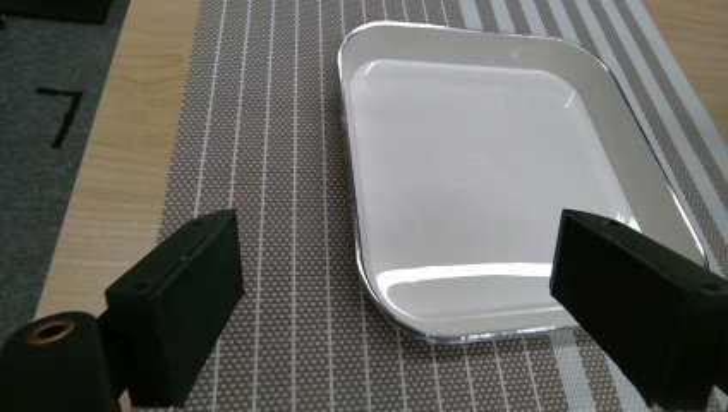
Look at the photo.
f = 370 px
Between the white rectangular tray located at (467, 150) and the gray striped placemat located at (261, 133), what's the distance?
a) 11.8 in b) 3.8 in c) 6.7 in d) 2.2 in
b) 3.8 in

